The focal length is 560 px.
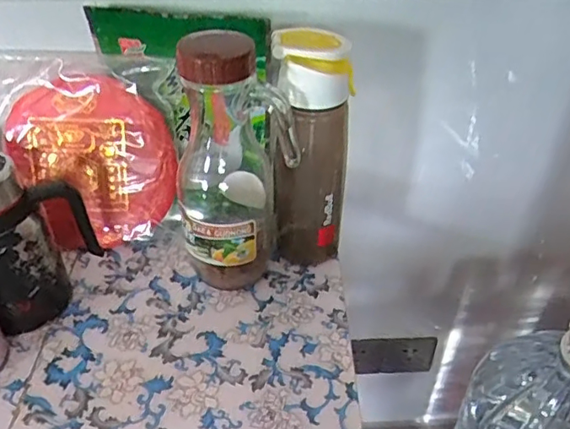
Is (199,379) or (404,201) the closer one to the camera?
(199,379)

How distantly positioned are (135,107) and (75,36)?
3.41 inches

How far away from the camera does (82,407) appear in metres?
0.478

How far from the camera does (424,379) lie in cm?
96.1

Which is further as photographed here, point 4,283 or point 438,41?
point 438,41

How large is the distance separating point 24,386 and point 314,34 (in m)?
0.408

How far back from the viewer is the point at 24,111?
23.10 inches

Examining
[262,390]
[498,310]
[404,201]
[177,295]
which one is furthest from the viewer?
[498,310]

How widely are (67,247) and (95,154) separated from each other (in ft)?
0.363

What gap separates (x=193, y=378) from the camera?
50.0cm

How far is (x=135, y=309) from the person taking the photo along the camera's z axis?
22.09 inches

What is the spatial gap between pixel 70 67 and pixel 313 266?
12.79 inches

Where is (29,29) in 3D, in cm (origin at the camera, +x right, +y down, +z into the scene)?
(-25.0, -18.0, 54.3)

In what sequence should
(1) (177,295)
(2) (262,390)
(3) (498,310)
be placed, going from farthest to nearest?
(3) (498,310), (1) (177,295), (2) (262,390)

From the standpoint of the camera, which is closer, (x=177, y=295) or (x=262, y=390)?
(x=262, y=390)

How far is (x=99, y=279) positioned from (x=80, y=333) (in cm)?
7.1

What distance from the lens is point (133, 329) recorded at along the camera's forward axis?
0.542m

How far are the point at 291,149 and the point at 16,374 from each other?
0.322 m

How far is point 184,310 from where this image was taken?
561 millimetres

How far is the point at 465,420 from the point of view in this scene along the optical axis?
29.56 inches

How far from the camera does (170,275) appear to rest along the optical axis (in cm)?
60.1

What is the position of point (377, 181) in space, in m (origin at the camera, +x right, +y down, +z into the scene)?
(0.114, -0.040, 0.685)

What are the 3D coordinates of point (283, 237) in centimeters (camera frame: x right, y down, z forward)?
(-0.1, 2.7, 64.2)
